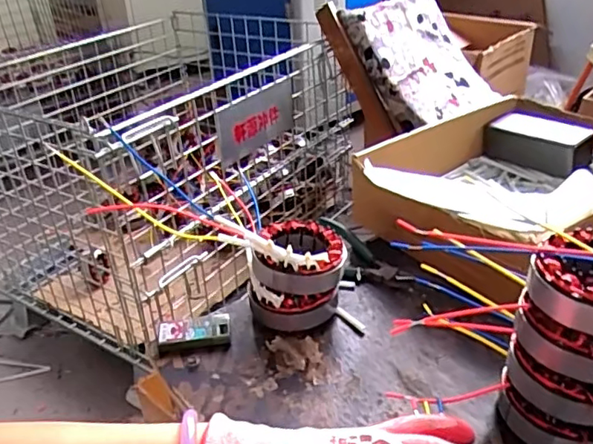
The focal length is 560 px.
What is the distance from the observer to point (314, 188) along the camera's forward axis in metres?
1.455

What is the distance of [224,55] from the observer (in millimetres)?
1658

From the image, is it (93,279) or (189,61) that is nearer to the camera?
(93,279)

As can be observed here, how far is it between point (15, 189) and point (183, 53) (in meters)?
0.736

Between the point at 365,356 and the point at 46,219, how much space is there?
0.956 m

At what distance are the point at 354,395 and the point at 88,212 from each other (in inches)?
34.43

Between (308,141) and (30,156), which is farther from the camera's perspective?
(308,141)

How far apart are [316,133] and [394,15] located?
341mm

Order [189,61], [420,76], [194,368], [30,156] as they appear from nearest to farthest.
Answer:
[194,368], [30,156], [420,76], [189,61]

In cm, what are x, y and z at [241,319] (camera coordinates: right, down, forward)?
(-5.4, 9.6, 55.6)

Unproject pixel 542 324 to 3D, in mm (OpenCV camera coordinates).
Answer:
(167, 69, 381)

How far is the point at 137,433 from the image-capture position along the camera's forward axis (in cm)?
34.8

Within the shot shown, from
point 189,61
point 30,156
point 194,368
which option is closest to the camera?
point 194,368

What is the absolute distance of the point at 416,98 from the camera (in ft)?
4.147

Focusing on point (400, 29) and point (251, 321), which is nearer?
point (251, 321)

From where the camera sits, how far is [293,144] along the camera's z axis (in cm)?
146.0

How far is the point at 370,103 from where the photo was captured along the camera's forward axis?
1403mm

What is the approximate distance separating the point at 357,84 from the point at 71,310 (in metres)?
0.834

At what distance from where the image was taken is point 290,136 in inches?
56.14

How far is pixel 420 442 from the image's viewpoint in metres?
0.359

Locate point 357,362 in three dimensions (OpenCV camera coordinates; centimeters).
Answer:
(5.5, 12.7, 50.8)

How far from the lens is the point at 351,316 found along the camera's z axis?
549 mm

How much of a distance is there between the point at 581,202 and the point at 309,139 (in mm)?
989
